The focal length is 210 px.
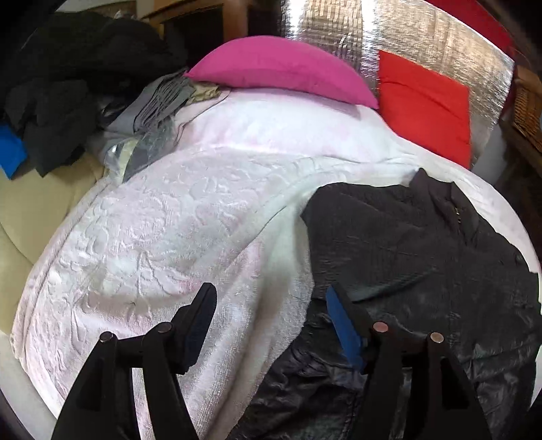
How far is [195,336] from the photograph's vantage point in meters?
0.078

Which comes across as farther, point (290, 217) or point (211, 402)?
point (290, 217)

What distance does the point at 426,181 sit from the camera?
0.957ft

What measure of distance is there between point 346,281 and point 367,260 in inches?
1.03

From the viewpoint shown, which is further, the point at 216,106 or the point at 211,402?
the point at 216,106

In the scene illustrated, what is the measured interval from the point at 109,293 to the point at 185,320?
0.652ft

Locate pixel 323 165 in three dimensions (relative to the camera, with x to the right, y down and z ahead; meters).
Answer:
(0.090, -0.115, 0.333)

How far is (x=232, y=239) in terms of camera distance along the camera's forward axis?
0.225 meters

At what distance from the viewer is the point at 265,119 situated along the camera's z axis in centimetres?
38.7

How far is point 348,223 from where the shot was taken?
0.182 metres

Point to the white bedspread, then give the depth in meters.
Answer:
[169,230], 0.248 meters

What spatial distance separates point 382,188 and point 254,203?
0.643 feet

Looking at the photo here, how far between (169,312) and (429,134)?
770 millimetres

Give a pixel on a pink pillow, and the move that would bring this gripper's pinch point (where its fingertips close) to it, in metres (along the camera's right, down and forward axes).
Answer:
(280, 70), offset (0.021, -0.346, 0.180)

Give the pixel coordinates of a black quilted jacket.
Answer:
(416, 250)

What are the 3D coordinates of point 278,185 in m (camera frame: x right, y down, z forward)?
(0.012, -0.066, 0.286)

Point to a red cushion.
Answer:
[426,101]

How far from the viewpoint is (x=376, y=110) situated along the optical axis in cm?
52.5

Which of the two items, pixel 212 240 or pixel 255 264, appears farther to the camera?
pixel 212 240

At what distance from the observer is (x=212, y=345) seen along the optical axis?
15.3 centimetres

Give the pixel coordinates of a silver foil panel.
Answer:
(338, 30)

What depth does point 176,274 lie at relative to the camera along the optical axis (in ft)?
0.666
